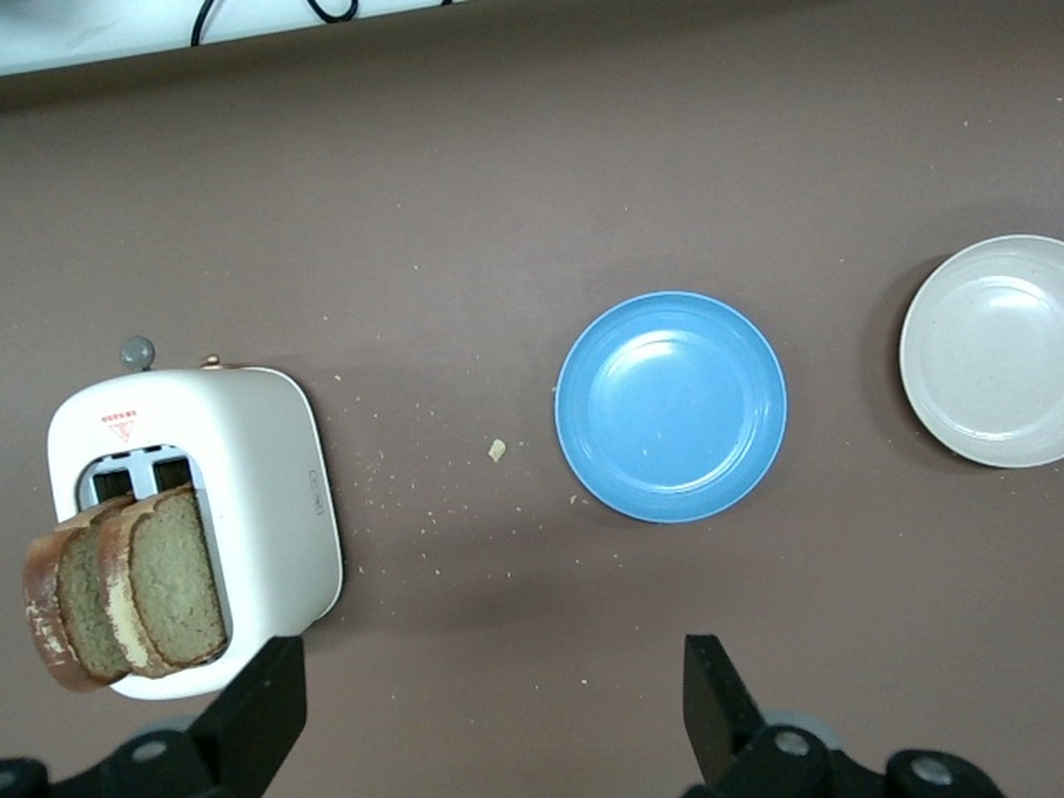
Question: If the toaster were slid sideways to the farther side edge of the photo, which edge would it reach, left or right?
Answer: right

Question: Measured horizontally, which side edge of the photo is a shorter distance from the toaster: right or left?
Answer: left

